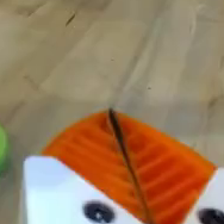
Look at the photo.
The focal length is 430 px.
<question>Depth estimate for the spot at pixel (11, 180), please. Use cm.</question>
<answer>38.4 centimetres</answer>
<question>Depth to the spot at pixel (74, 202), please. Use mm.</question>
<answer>124 millimetres</answer>
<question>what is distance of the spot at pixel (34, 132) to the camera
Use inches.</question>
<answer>17.6 inches</answer>
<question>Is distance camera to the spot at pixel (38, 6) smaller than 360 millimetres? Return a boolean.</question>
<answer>false</answer>
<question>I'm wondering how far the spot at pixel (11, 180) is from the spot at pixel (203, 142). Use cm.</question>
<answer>22.2 centimetres</answer>
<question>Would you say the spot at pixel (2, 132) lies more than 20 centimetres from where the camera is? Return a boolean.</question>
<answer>true</answer>
